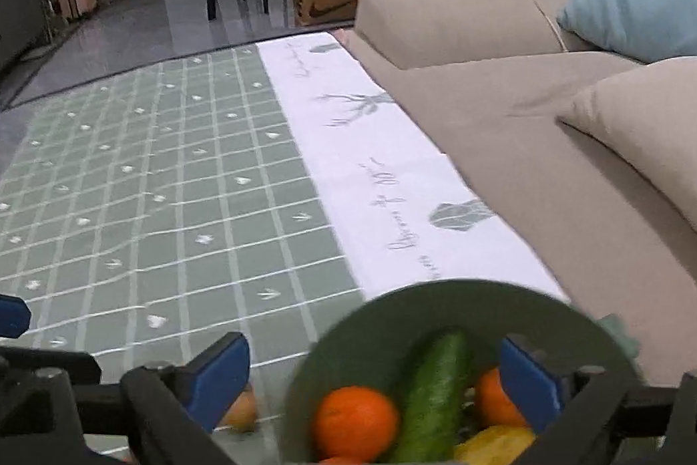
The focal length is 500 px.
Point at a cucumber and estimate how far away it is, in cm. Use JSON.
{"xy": [444, 371], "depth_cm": 28.1}
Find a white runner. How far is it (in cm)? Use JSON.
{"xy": [407, 222], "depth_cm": 48.1}
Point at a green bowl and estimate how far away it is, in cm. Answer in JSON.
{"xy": [370, 349], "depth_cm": 29.6}
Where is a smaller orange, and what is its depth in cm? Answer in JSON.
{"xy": [355, 421], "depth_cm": 24.5}
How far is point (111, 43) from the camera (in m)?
2.714
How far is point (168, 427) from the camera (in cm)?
6.8
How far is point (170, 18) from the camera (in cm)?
303.6
